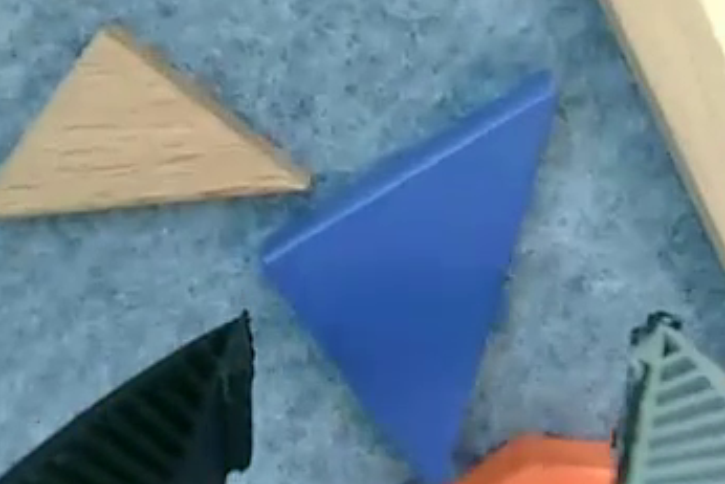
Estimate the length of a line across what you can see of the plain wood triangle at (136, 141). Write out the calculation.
Physical size ≈ 2.3 cm
Edges: (126, 34), (142, 203)
Size in the image = √((142 − 126)² + (203 − 34)²) = 170 px
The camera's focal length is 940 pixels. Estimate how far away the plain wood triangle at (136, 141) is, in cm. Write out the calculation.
Distance from the camera = focal length × physical size ÷ size in the image = 940 × 2.3 ÷ 170 = 12.7 cm
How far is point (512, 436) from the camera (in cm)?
14.9
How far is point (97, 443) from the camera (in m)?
0.10
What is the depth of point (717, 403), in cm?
10.2
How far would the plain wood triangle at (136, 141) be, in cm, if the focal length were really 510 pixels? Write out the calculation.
Distance from the camera = focal length × physical size ÷ size in the image = 510 × 2.3 ÷ 170 = 6.9 cm
